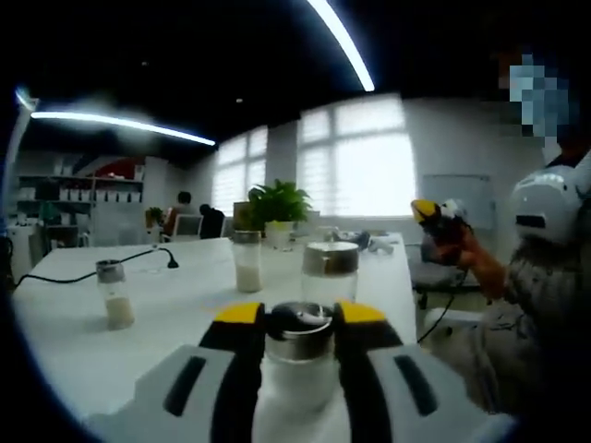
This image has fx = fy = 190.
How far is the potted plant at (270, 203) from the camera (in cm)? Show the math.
Physical size: about 32.2 cm
Edge pixels: (252, 188), (294, 222)
Apparent size = sqrt((294 - 252)^2 + (222 - 188)^2) = 54 px
Depth = focal length * physical size / apparent size = 190 * 32.2 / 54 = 113.3 cm
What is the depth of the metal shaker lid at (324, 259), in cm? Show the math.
Physical size: about 4.9 cm
Edge pixels: (304, 259), (357, 259)
Apparent size = 357 - 304 = 53 px
Depth = focal length * physical size / apparent size = 190 * 4.9 / 53 = 17.6 cm
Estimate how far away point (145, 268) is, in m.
0.422
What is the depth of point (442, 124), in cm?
180.4
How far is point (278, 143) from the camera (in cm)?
316.8
